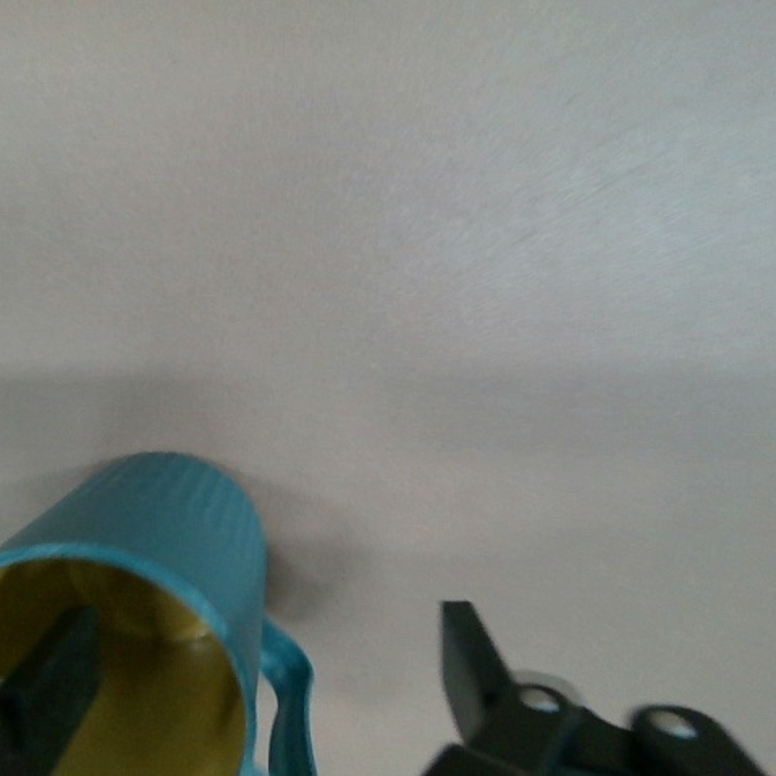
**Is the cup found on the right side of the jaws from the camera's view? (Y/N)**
N

